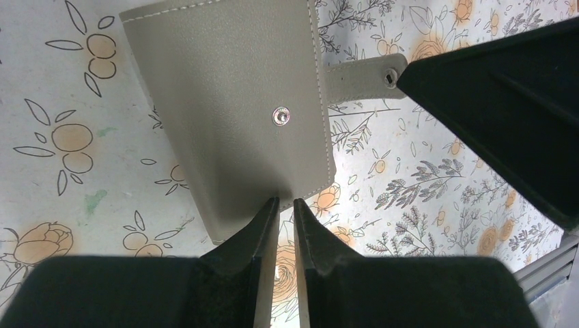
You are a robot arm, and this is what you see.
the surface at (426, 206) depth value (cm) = 24.2
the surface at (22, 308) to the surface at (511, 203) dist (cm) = 40.5
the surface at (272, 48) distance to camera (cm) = 11.9
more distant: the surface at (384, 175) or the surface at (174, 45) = surface at (384, 175)
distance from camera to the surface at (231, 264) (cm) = 7.0
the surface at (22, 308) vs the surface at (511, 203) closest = surface at (22, 308)
